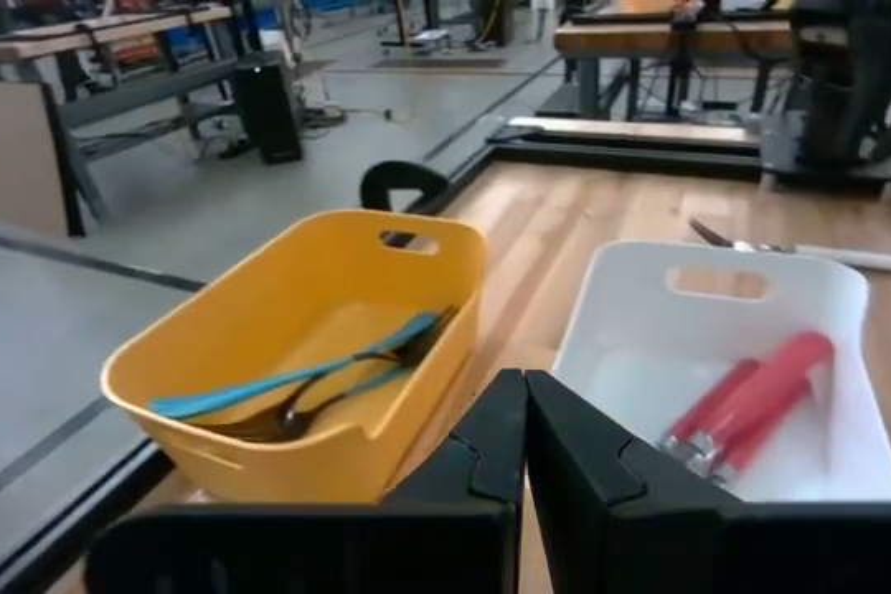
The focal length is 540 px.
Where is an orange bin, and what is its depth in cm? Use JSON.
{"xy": [327, 289], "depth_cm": 40.1}
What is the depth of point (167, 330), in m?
0.282
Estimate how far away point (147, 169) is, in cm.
344.9
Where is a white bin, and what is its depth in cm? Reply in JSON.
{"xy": [657, 339], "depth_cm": 33.8}
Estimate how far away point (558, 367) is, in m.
0.231
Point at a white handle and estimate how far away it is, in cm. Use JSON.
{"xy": [880, 258], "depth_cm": 41.7}
